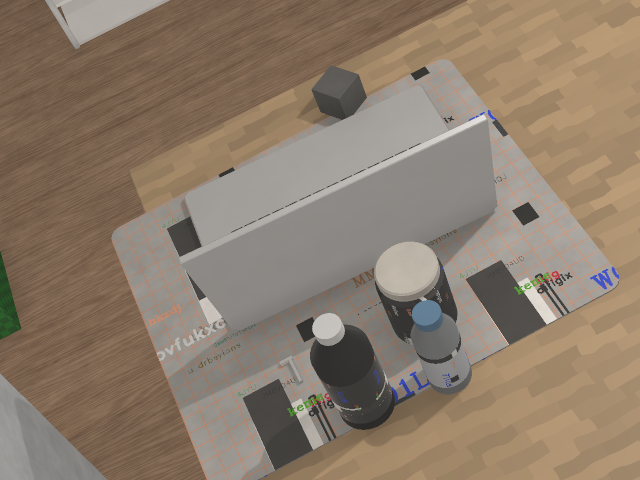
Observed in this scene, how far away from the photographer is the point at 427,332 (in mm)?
1161

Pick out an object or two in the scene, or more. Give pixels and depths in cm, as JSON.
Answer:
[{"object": "block", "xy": [339, 93], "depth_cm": 148.6}, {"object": "laptop", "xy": [339, 213], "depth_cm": 121.3}]

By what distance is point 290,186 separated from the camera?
146.2cm

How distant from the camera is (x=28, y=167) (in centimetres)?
304.2

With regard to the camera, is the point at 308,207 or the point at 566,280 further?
the point at 566,280

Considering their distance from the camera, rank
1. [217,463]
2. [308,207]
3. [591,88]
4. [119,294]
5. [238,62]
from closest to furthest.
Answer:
[308,207] < [217,463] < [591,88] < [119,294] < [238,62]

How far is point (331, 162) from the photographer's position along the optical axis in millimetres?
1467

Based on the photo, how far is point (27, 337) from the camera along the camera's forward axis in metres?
2.701

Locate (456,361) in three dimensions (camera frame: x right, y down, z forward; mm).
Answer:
(142, 127, 1197)

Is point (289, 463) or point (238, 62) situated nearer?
point (289, 463)

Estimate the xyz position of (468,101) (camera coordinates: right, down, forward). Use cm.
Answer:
(19.1, -17.8, 147.9)

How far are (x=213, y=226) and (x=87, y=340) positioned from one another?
4.193 ft

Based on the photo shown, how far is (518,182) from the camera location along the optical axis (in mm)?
1382

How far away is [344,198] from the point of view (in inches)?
46.81

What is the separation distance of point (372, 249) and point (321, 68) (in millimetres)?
1696

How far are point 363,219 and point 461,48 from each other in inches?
15.81

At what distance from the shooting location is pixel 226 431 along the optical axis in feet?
4.237

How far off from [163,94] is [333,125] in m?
1.637
